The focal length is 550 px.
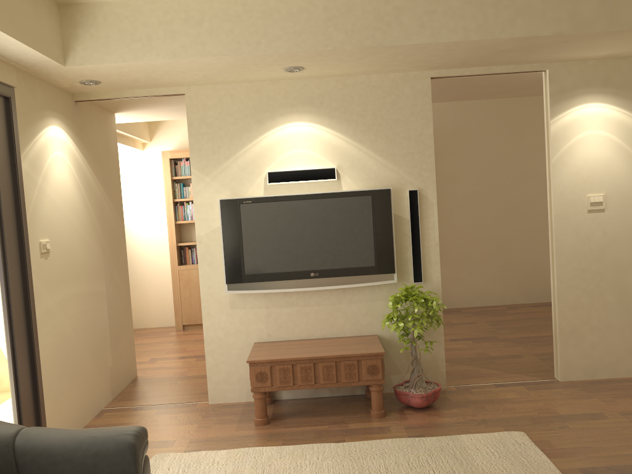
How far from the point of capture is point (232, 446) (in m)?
3.69

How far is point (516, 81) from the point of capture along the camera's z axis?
16.6 ft

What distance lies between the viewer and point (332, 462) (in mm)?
3369

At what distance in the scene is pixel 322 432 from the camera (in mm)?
3833

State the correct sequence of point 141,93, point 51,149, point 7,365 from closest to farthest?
point 7,365
point 51,149
point 141,93

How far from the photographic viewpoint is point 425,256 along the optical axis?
4.47 meters

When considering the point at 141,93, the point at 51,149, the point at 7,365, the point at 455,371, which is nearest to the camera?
the point at 7,365

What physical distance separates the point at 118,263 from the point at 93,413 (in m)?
1.40

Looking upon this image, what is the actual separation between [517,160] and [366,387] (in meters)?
4.61

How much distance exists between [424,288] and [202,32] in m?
2.56

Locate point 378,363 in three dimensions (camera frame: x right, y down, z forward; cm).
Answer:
(46, 92, 398)

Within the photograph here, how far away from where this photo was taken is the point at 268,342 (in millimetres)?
4479

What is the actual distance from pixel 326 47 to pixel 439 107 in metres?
4.37

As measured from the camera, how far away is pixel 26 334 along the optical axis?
3.52 meters

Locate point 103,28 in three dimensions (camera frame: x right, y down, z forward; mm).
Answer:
(-1392, -1363, 3583)

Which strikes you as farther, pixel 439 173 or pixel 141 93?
pixel 439 173

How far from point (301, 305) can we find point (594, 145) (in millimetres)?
2700

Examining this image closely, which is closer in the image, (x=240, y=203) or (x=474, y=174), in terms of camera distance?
(x=240, y=203)

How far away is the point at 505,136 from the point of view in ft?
25.0

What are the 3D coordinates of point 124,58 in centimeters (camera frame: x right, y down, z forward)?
(-126, -117, 359)

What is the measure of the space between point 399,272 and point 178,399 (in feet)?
7.16

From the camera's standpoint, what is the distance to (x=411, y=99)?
173 inches
